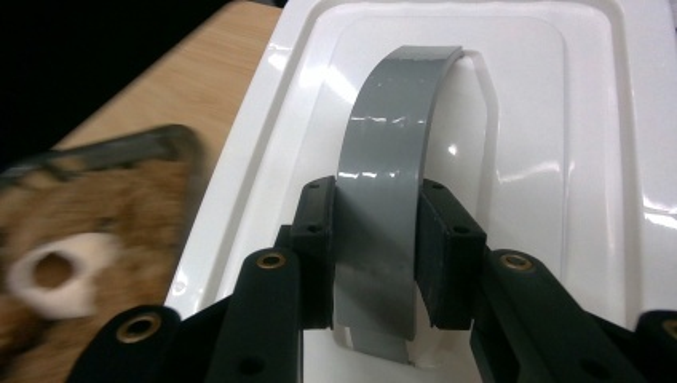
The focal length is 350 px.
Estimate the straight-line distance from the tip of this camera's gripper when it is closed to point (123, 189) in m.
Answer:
0.188

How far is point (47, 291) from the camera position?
0.188m

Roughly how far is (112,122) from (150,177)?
306mm

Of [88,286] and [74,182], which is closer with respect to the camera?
[88,286]

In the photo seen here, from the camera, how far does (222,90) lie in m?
0.454

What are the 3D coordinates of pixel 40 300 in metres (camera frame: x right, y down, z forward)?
(-0.162, 0.060, 0.188)

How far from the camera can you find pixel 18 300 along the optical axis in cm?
18.8

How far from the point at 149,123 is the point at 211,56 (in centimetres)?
13.6

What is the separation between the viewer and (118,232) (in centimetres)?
20.6

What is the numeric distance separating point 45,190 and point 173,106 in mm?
245

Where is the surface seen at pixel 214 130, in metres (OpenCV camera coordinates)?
(-0.147, -0.073, 0.414)

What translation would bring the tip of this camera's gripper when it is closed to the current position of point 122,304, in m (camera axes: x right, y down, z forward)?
(-0.126, 0.055, 0.074)

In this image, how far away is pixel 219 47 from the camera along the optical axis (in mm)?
512

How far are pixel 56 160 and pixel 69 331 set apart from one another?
0.431 feet

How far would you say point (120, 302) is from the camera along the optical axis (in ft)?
0.613

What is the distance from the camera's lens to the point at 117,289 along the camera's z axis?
18.9cm

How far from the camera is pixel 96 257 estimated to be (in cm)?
19.3

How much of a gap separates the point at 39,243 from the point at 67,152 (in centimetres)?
7.8

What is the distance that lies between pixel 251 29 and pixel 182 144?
1.160ft

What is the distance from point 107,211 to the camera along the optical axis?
215mm

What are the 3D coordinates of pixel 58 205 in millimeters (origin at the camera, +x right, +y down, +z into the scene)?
(-181, 9, 223)

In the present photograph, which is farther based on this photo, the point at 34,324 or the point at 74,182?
the point at 74,182
